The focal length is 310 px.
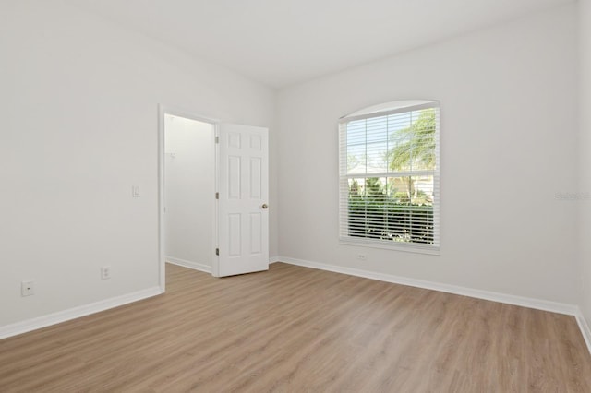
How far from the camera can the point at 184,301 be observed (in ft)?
11.1

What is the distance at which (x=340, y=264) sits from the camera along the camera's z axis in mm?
4605

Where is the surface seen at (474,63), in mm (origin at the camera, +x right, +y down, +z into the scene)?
(2015, -1505, 3473)

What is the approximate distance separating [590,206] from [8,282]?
4668mm

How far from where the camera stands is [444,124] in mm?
3680

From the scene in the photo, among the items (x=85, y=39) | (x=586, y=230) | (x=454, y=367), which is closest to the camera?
(x=454, y=367)

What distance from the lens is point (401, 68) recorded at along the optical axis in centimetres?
400

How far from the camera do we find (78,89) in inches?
117

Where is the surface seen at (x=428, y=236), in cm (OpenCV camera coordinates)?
(166, 50, 382)

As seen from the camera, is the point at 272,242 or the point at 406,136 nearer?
the point at 406,136

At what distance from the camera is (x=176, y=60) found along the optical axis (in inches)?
151

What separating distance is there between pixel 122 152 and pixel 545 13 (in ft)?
15.0

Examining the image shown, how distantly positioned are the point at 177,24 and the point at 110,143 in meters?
1.46

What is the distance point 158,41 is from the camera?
3645mm

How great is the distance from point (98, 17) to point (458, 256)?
4.67 metres

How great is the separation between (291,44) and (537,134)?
287 cm

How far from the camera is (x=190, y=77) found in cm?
401

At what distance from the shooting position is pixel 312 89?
193 inches

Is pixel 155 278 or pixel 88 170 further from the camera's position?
pixel 155 278

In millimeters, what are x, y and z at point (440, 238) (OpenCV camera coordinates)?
(1746, 508, 3721)

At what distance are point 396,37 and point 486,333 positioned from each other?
10.5 ft

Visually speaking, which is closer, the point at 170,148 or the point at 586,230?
the point at 586,230

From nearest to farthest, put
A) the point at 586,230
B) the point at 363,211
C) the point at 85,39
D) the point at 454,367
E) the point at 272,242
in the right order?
the point at 454,367
the point at 586,230
the point at 85,39
the point at 363,211
the point at 272,242
